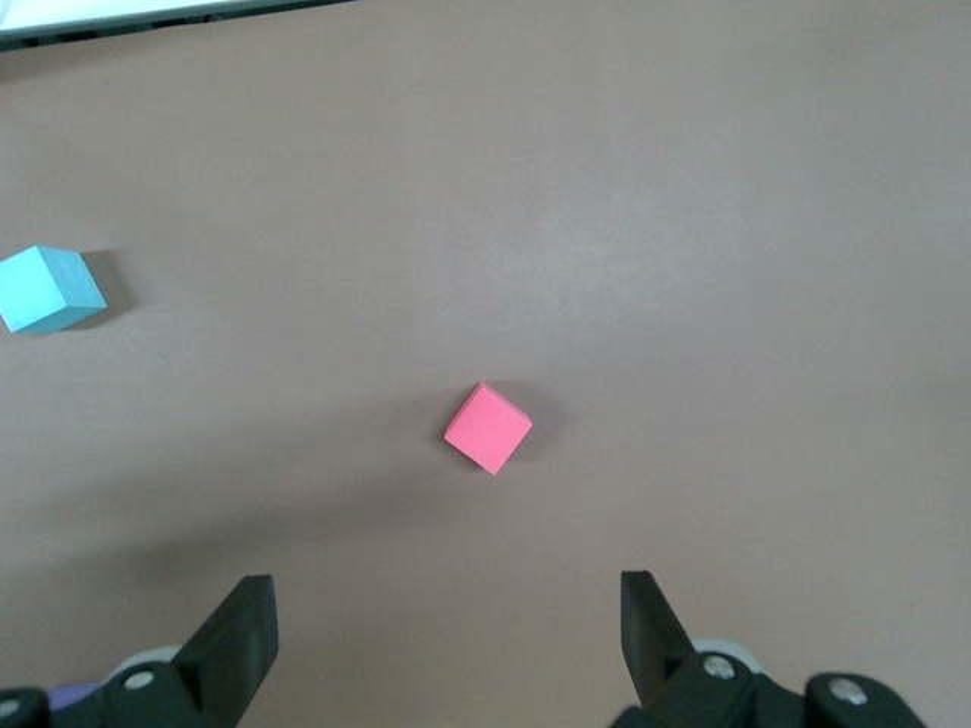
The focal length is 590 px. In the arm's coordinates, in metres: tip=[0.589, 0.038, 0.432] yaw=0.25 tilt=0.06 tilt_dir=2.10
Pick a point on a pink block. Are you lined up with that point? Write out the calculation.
Pink block: pixel (487, 428)
Spot straight below the gripper: (481, 408)
Gap right in the image ≈ 0.005 m
Gap up in the image ≈ -0.019 m
Image right, in the arm's axes = (cos(yaw), sin(yaw)) = (cos(0.25), sin(0.25)) = (0.969, 0.247)
Image up, in the arm's axes = (-sin(yaw), cos(yaw)) = (-0.247, 0.969)
Move = gap right × image right + gap up × image up = 0.005 × (0.969, 0.247) + (-0.019) × (-0.247, 0.969) = (0.010, -0.017) m
New position = tip + move = (0.589, 0.038) + (0.010, -0.017) = (0.599, 0.021) m
Distance to move = √(0.010² + (-0.017)²) = 0.01972 m
Lined up (within 0.02 m)? 0.01972 < 0.02, so yes
